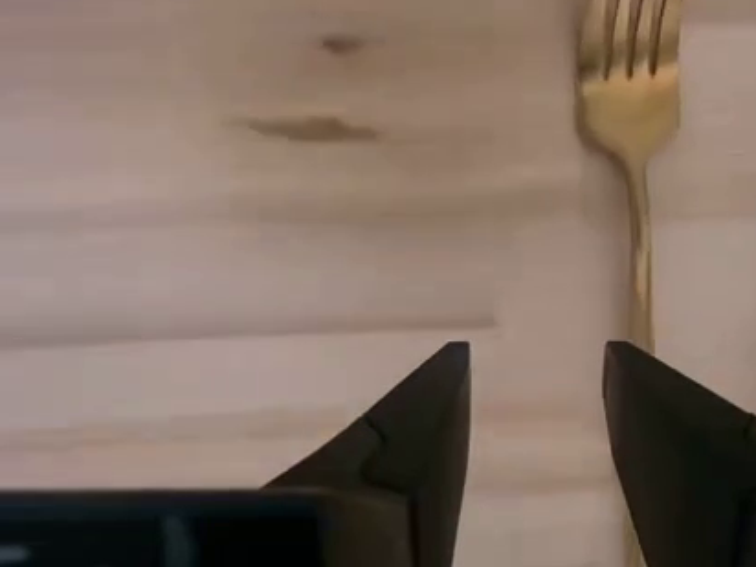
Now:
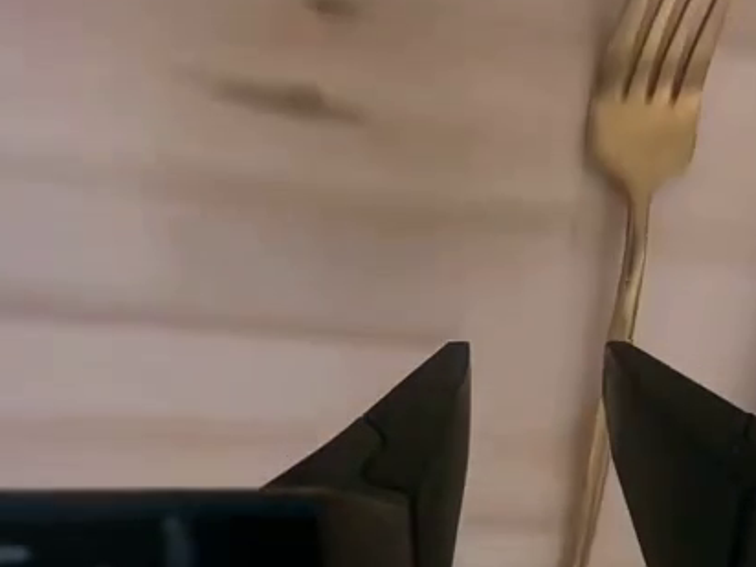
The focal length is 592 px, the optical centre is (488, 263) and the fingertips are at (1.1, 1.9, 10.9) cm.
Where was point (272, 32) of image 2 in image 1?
[295, 75]
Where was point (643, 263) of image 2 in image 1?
[650, 229]
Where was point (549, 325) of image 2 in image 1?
[573, 298]
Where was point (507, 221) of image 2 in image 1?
[520, 205]
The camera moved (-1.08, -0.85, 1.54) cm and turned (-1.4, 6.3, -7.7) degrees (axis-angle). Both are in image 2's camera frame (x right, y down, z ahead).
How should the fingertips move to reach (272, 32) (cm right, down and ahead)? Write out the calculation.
Match in image 1: (295, 75)
Lens distortion: small
Without the rotation = (295, 75) rotated by (1.4, -6.3, 7.7) degrees = (248, 21)
Disparity in x = 248 - 272 = -24 px
Pixels from centre = 248 - 488 = -240 px
Depth = (focal length · move right - pixels from centre · move ahead) / disparity = (592 · (-1.08) - (-240) · 1.54) / (-24) = (-639.36 - (-369.6)) / (-24) = -269.76 / (-24) = 11.2 cm
Right of the camera = (x - centre x) · depth / focal length = (272 - 488) · 11.2 / 592 = -4.1 cm
Down from the camera = (y - centre y) · depth / focal length = (32 - 263) · 11.2 / 592 = -4.4 cm
Offset = (right, down, depth) - fingertips = (-4.1, -4.4, 11.2) - (1.1, 1.9, 10.9) = (-5.2, -6.3, 0.3) cm
Between the fingers? no
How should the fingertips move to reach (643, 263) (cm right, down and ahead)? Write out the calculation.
Match in image 1: (650, 229)
Lens distortion: small
Without the rotation = (650, 229) rotated by (1.4, -6.3, 7.7) degrees = (586, 233)
Disparity in x = 586 - 643 = -57 px
Pixels from centre = 586 - 488 = 98 px
Depth = (focal length · move right - pixels from centre · move ahead) / disparity = (592 · (-1.08) - 98 · 1.54) / (-57) = (-639.36 - 150.92) / (-57) = -790.28 / (-57) = 13.9 cm
Right of the camera = (x - centre x) · depth / focal length = (643 - 488) · 13.9 / 592 = 3.6 cm
Down from the camera = (y - centre y) · depth / focal length = (263 - 263) · 13.9 / 592 = 0.0 cm
Offset = (right, down, depth) - fingertips = (3.6, 0.0, 13.9) - (1.1, 1.9, 10.9) = (2.5, -1.9, 3.0) cm
Between the fingers? no
